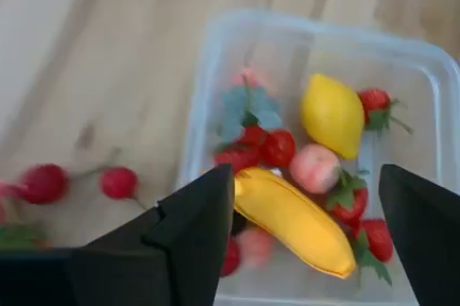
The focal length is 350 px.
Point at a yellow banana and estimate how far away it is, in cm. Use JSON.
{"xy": [290, 221], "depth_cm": 21.6}
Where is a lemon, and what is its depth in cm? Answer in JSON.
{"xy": [333, 115], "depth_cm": 23.4}
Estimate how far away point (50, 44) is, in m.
0.24
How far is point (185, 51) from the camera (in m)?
0.26
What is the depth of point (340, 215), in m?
0.23
